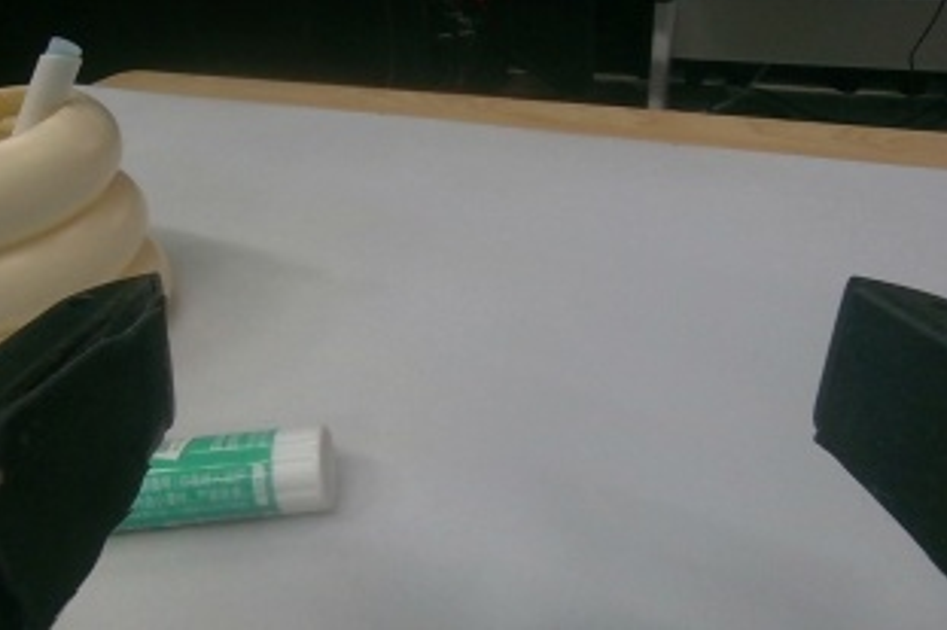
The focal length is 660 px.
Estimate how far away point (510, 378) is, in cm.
24.1
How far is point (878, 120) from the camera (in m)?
1.67
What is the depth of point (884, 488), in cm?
7.8
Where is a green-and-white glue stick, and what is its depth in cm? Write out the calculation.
Location: (245, 473)
Opposite edges: (219, 437), (228, 519)
Size in pixels = √((228 - 219)² + (519 - 437)²) = 82 px
Real size ≈ 2.4 cm
Distance from the camera = focal length × real size / size in pixels = 660 × 2.4 / 82 = 19.3 cm
